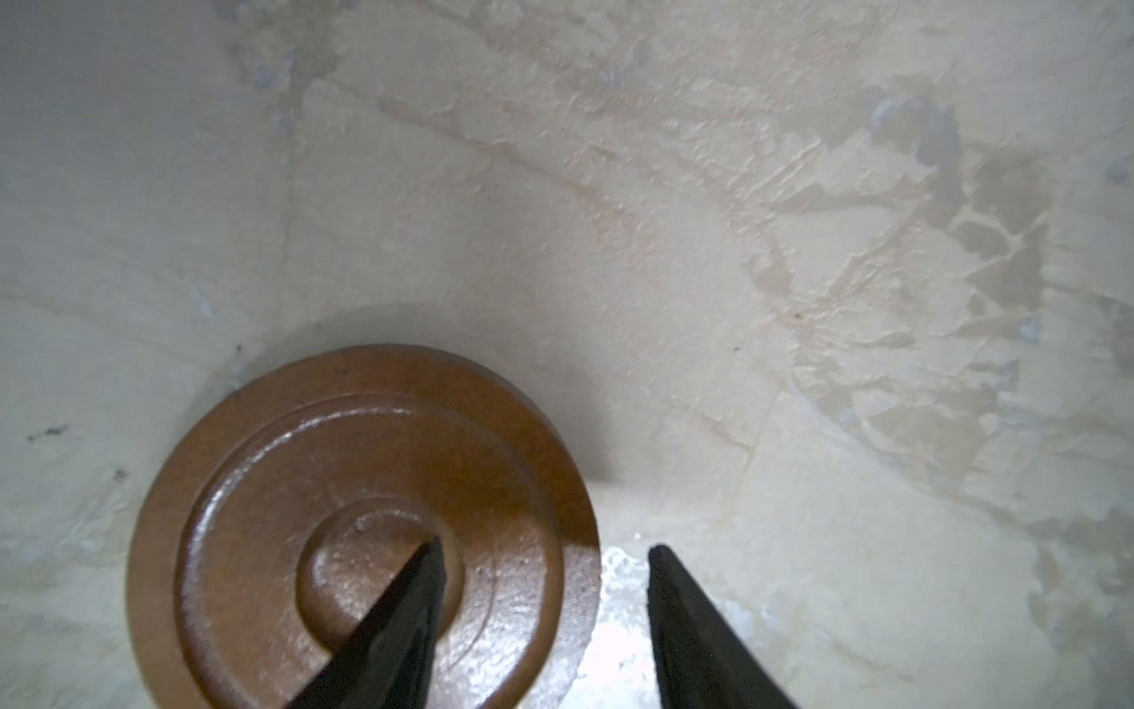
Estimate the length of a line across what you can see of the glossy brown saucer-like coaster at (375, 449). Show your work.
Physical size: about 10.5 cm
Edges: (136, 527), (595, 527)
Size in pixels = 595 - 136 = 459 px
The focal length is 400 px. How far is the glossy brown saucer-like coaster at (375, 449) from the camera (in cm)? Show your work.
Distance = focal length * physical size / size in pixels = 400 * 10.5 / 459 = 9.2 cm
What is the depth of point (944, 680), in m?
0.131
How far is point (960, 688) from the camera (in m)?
0.132
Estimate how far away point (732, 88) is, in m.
0.109
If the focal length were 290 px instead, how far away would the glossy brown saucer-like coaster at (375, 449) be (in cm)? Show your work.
Distance = focal length * physical size / size in pixels = 290 * 10.5 / 459 = 6.6 cm
